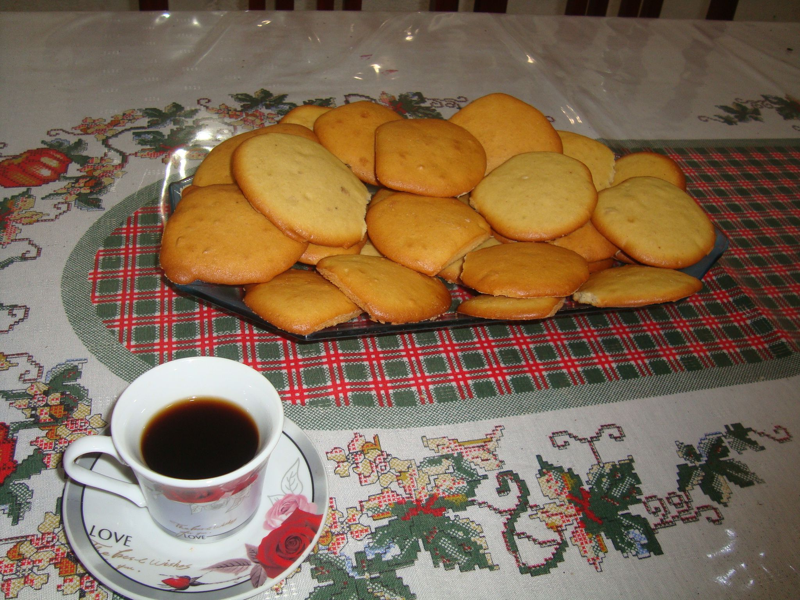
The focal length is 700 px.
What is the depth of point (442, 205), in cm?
45.2
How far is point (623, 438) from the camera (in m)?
0.41
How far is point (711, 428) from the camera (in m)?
0.42
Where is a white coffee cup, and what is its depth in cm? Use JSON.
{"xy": [177, 494], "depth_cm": 29.5}
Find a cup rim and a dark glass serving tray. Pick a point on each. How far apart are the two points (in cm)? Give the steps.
Cup rim: at (205, 481), depth ≈ 29.0 cm
Dark glass serving tray: at (378, 329), depth ≈ 38.8 cm
Gap in the image plane ≈ 9.1 cm
Depth gap = 38.8 - 29.0 = 9.8 cm
Total distance = sqrt(gap in the image plane^2 + depth gap^2) = sqrt(9.1^2 + 9.8^2) = 13.4 cm
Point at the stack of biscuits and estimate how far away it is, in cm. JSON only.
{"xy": [432, 218], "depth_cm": 44.0}
